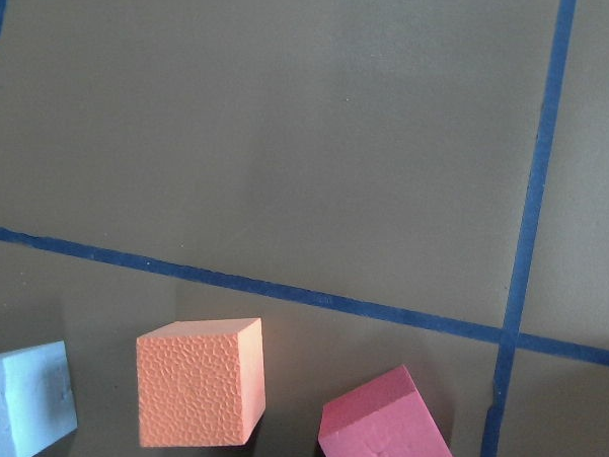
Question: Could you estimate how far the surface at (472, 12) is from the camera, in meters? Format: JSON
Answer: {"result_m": 0.311}

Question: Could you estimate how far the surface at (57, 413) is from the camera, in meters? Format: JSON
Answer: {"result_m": 0.309}

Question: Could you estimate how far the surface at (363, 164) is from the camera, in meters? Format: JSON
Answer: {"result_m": 0.314}

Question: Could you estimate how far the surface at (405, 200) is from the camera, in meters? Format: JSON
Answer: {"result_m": 0.310}

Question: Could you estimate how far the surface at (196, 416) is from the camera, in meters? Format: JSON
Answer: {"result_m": 0.257}

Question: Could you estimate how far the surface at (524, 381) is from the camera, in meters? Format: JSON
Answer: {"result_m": 0.299}

